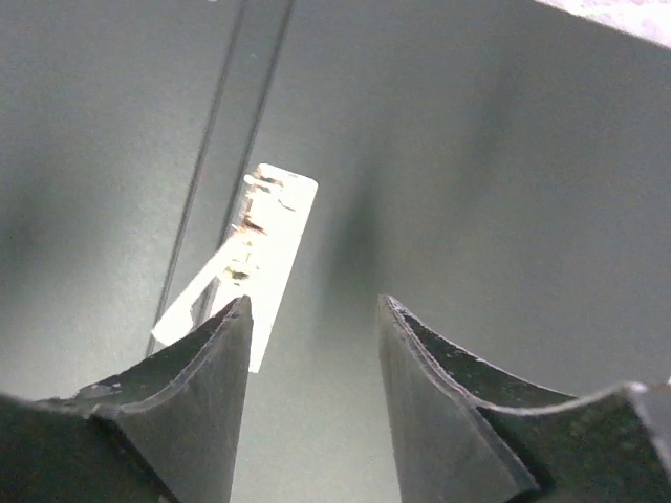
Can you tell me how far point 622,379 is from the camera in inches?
9.17

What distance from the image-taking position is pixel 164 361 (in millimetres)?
89

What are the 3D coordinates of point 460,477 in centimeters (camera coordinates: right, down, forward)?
(1.7, 3.1, 6.2)

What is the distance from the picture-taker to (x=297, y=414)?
0.233 metres

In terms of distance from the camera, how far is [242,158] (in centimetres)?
21.1

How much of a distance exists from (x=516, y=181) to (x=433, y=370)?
0.511 ft

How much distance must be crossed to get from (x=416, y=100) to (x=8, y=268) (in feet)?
0.703

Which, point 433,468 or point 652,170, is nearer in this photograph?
point 433,468

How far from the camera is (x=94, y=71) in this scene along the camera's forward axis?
202 millimetres

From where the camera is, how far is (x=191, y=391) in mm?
74

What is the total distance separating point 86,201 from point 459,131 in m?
0.180

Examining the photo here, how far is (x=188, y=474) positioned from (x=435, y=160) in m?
0.177

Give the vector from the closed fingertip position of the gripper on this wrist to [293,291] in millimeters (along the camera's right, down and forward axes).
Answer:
(-14, 2, 73)

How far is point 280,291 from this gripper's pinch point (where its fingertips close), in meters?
0.074

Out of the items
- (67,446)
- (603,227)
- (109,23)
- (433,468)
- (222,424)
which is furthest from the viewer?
(603,227)

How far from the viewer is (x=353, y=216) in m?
0.216

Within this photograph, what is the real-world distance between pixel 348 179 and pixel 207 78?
0.261 ft

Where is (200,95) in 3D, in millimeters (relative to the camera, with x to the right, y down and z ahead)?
(-62, -72, 205)

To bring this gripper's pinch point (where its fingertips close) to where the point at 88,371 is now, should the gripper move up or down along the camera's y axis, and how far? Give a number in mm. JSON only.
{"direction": "down", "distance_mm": 44}

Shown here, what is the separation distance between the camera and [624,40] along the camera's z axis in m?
0.205

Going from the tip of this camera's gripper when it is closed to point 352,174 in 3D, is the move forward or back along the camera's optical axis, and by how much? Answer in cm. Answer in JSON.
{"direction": "forward", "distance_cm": 6.4}

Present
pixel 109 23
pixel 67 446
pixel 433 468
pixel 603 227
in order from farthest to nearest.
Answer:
pixel 603 227
pixel 109 23
pixel 433 468
pixel 67 446

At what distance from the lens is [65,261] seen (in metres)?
0.217

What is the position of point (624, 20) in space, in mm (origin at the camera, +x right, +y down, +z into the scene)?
(127, -102, 204)

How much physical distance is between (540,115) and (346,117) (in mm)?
89

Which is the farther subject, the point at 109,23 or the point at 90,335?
the point at 90,335

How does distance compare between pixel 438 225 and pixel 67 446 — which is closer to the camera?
pixel 67 446
